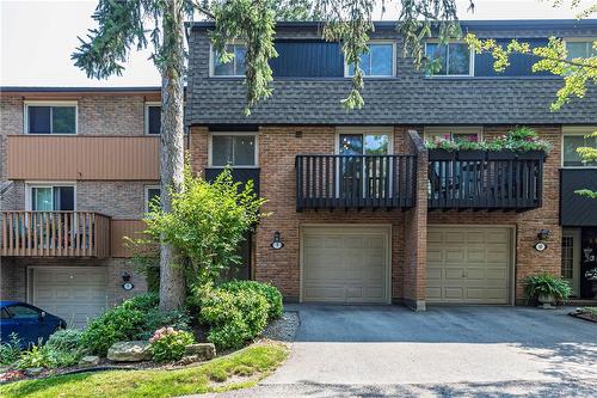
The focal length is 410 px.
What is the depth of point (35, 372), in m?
6.59
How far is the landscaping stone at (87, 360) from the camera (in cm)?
664.8
